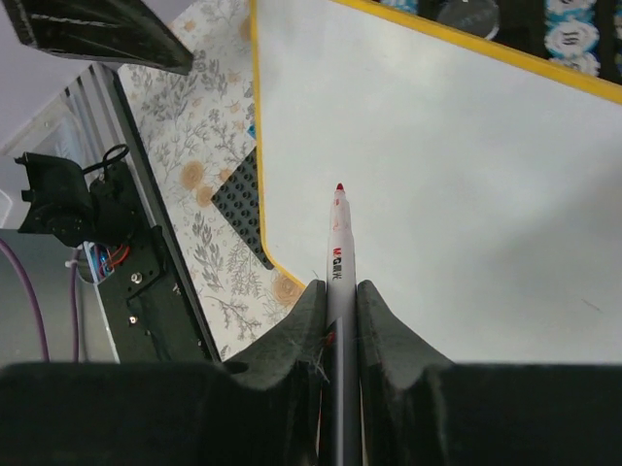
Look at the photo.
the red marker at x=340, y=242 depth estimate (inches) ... 5.9
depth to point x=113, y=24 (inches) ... 9.3
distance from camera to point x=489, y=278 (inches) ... 10.1
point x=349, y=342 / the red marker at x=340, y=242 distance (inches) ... 1.8
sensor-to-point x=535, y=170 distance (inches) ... 8.0
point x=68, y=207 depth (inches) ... 19.2
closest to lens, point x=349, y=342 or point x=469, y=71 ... point x=349, y=342
